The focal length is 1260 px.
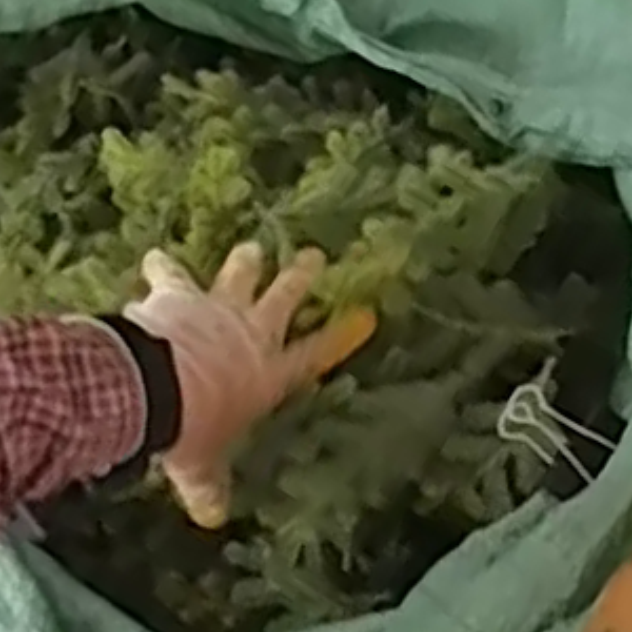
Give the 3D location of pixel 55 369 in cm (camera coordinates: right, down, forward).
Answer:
(-9.9, 2.0, 49.1)

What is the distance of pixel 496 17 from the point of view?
2.770 ft

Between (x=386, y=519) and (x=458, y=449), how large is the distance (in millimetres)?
79

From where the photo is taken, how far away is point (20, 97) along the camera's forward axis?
0.885 metres

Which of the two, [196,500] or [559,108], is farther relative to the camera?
[559,108]

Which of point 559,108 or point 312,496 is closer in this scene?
point 312,496

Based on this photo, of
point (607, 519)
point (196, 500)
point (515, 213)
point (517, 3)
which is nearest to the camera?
point (607, 519)

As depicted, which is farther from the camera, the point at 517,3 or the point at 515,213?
the point at 517,3

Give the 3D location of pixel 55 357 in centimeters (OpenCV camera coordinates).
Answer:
(-10.0, 1.5, 49.2)

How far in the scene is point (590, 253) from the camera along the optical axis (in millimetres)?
774

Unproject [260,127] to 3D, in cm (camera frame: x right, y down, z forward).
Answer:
(-3.6, -12.1, 80.2)

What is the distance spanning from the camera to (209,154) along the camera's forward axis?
74.0 centimetres

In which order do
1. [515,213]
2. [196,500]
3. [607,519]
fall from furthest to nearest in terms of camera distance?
1. [515,213]
2. [196,500]
3. [607,519]

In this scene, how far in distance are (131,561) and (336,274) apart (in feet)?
0.725

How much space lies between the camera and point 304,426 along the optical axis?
645 millimetres

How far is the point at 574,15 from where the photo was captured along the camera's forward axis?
793 mm

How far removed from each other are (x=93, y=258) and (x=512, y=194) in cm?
26.6

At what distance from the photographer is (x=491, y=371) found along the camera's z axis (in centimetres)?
67.3

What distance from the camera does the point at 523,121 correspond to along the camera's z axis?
0.753 meters

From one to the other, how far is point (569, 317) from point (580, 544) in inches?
9.29

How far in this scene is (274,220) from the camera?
27.28 inches

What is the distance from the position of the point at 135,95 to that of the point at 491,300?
0.325 metres

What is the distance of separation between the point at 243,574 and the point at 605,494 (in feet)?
0.807
